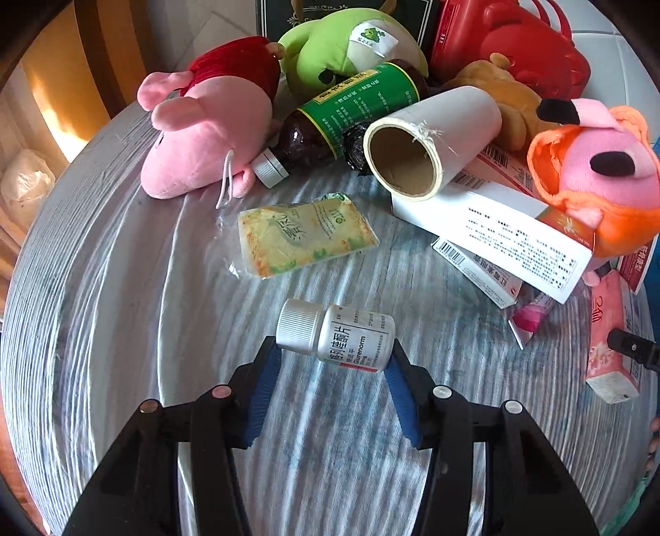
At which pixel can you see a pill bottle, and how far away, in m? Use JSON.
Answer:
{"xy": [345, 339], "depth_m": 0.101}

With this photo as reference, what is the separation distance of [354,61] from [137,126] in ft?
1.00

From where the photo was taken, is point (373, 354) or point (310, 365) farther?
point (310, 365)

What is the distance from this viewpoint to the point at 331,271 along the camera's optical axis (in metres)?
0.15

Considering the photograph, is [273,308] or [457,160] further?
[273,308]

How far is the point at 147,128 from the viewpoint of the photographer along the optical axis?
22.5 centimetres

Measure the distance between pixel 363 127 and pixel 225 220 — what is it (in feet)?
0.36

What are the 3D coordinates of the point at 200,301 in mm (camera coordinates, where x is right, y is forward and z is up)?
(-81, 146, -14)

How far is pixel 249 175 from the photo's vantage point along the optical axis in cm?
15.8

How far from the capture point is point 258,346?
0.14 meters

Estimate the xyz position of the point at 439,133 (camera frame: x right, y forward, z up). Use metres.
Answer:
(0.048, 0.090, 0.064)

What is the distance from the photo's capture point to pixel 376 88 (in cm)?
13.6

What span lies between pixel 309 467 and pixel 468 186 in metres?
0.17

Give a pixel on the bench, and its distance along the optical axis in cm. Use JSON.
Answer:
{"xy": [124, 313], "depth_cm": 13.3}

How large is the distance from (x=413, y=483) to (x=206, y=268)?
185 mm

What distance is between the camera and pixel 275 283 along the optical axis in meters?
0.15

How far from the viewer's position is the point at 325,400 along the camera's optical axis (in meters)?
0.12

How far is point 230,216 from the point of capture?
0.17m

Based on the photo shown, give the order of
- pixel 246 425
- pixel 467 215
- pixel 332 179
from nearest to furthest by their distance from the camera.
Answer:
1. pixel 246 425
2. pixel 467 215
3. pixel 332 179
